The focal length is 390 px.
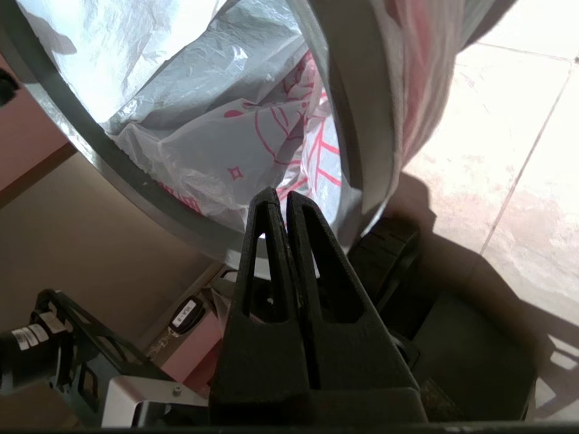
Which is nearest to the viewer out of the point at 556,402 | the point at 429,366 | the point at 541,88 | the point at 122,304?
the point at 541,88

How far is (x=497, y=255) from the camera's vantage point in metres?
0.521

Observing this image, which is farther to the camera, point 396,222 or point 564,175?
point 396,222

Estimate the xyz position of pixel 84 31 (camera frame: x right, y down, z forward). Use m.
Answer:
(-0.121, -0.110, 0.219)

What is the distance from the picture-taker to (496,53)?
354 millimetres

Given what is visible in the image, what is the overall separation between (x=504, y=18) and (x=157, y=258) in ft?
3.482

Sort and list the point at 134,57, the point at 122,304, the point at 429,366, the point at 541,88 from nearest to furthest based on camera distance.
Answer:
1. the point at 134,57
2. the point at 541,88
3. the point at 429,366
4. the point at 122,304

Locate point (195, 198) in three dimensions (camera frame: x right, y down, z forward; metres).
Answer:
(-0.067, -0.013, 0.271)

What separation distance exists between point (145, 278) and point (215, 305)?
651mm

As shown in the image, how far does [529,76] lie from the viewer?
35.0 cm

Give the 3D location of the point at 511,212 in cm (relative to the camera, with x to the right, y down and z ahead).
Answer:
(24.9, -0.5, 46.0)

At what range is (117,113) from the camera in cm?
26.6

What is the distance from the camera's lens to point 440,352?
21.45 inches

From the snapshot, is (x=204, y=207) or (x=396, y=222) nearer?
(x=204, y=207)

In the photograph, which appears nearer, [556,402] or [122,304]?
[556,402]

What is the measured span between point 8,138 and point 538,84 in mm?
682

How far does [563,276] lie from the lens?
0.481 meters

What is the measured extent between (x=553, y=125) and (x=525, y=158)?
4.7 centimetres

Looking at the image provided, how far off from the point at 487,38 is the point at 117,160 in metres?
0.324

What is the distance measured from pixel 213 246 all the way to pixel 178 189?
0.053m

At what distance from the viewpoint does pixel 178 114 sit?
0.843 ft

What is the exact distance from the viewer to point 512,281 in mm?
536

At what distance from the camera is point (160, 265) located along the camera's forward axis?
3.899 ft
